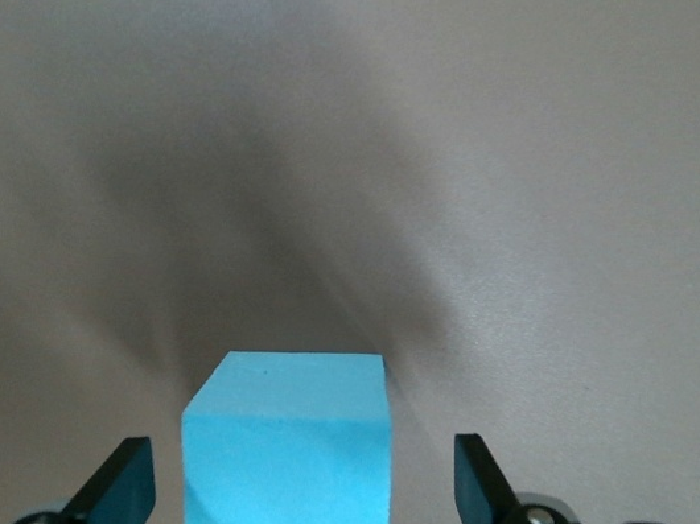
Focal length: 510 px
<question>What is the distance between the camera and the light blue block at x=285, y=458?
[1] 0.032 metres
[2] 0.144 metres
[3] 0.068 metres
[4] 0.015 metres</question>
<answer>2</answer>
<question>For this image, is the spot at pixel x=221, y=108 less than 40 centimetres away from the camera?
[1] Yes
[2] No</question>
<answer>1</answer>
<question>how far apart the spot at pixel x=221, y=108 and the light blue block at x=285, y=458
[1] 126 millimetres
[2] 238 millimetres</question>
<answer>1</answer>
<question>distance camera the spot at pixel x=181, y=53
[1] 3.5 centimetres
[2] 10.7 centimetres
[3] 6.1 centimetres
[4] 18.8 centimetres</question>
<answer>4</answer>
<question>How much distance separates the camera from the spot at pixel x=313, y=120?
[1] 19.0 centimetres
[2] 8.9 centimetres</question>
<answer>1</answer>
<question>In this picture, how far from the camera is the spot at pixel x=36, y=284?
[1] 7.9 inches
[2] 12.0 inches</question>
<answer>1</answer>
